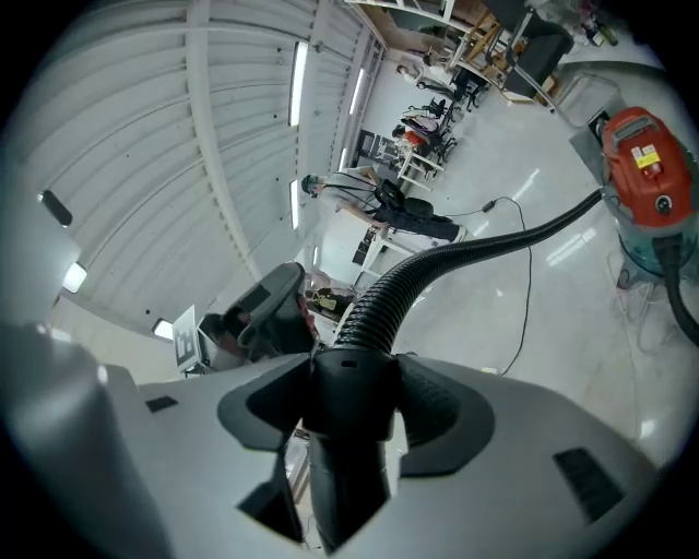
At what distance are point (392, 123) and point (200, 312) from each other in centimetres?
718.3

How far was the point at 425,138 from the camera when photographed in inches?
97.89

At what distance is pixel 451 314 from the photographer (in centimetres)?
122.5

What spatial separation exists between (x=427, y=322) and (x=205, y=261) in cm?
314.2

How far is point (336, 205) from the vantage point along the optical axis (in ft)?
4.68

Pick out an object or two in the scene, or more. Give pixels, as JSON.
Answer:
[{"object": "vacuum hose", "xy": [384, 294]}]

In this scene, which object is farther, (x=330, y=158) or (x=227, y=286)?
(x=330, y=158)

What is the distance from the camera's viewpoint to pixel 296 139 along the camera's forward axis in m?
2.70

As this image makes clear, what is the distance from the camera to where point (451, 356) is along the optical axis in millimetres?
1012

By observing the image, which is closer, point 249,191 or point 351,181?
point 351,181

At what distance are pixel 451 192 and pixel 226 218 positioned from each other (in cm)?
341.3

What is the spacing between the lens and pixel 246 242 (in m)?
2.67

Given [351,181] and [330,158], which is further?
[330,158]

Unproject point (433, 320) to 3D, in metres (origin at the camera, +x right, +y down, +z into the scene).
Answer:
(0.775, 0.428, 1.459)

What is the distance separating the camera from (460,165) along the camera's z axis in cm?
204.6

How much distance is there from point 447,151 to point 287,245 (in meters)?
4.95

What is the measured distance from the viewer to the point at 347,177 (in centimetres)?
141.9

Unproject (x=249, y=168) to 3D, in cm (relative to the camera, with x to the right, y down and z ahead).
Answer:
(-161.0, -168.6, 208.4)
